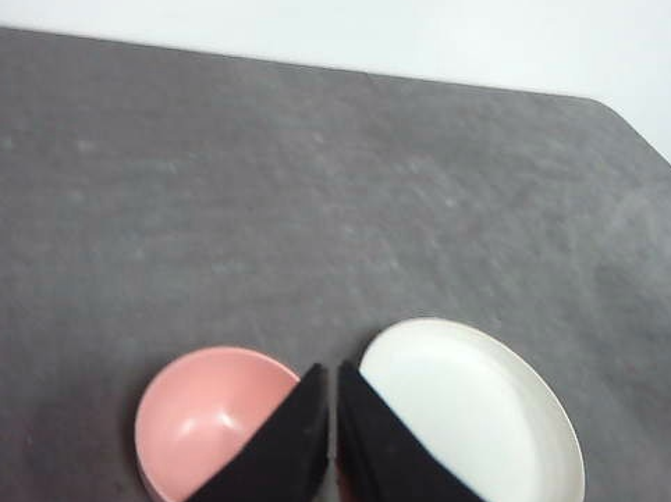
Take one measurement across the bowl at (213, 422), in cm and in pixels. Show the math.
Actual size ≈ 11.1 cm
Edge pixels: (139, 471), (258, 352)
Size in pixels = √((258 − 139)² + (471 − 352)²) = 168 px
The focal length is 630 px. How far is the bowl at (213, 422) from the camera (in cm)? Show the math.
Depth = focal length × actual size ÷ size in pixels = 630 × 11.1 ÷ 168 = 41.6 cm
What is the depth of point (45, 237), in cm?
51.1
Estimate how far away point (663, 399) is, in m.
0.655
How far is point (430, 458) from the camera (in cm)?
8.6
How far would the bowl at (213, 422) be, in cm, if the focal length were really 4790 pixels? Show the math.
Depth = focal length × actual size ÷ size in pixels = 4790 × 11.1 ÷ 168 = 316.5 cm
